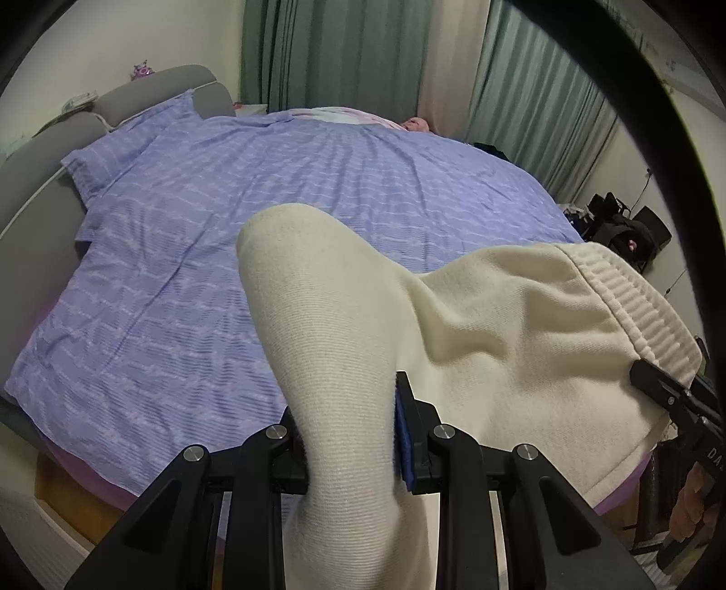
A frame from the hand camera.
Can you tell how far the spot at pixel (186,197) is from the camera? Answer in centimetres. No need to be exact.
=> I'd estimate 57 cm.
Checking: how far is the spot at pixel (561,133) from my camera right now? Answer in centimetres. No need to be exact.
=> Estimated at 164 cm.
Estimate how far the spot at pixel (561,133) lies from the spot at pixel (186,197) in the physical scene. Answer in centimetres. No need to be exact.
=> Estimated: 280 cm.
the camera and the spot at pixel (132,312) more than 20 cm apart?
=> yes
